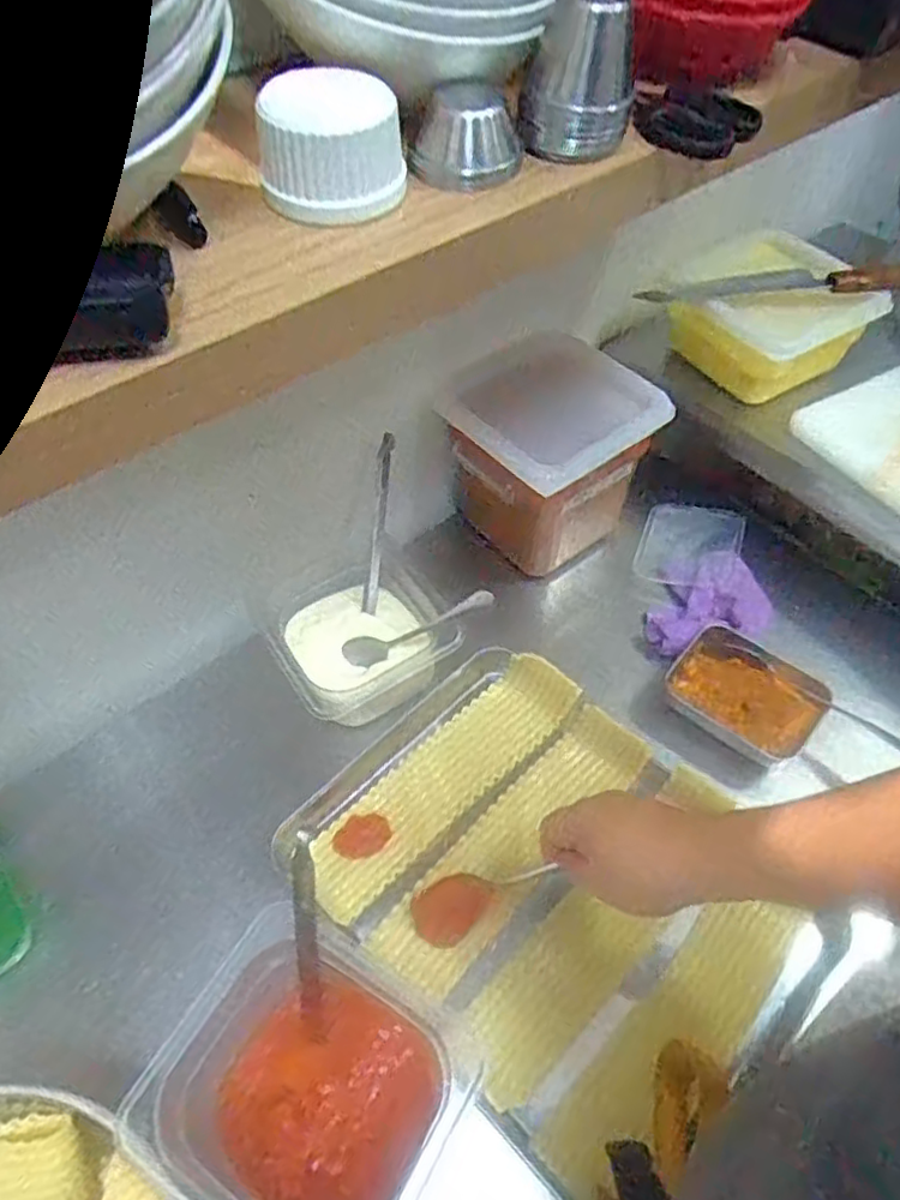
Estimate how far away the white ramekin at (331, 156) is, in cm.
38.0
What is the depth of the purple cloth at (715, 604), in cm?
80.7
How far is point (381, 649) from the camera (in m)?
0.722
